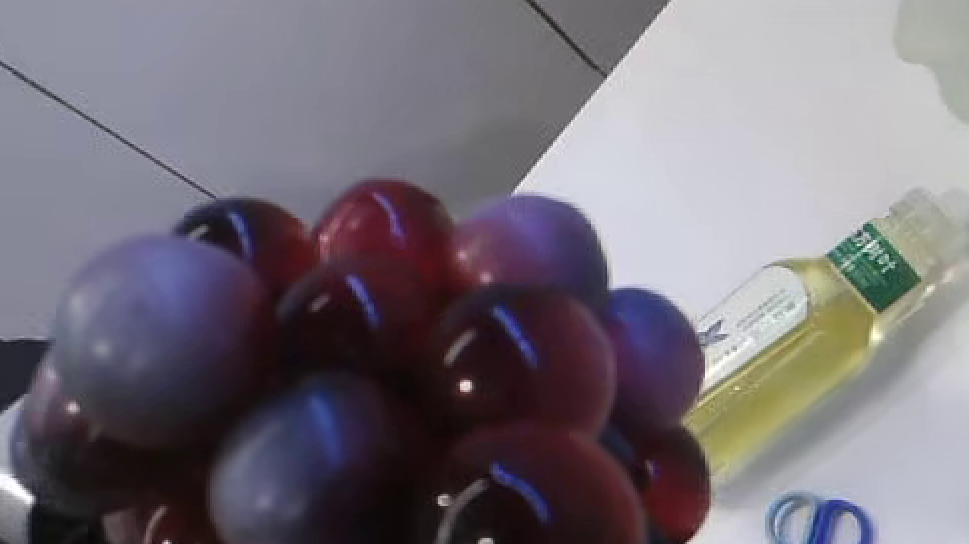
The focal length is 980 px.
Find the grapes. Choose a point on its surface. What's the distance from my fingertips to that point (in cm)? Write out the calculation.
Where the fingertips would meet: at (498, 481), depth ≈ 12.1 cm
Grapes: at (367, 397), depth ≈ 9.4 cm
Ahead = object depth − fingertip depth = 9.4 − 12.1 = -2.7 cm
Right of the fingertips ≈ -1.2 cm
Down from the fingertips ≈ -1.4 cm
Distance = √(ahead² + right² + down²) = √((-2.7)² + (-1.2)² + (-1.4)²) = 3.3 cm
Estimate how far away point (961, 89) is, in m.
0.521
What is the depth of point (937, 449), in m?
0.486
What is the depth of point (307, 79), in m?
1.040
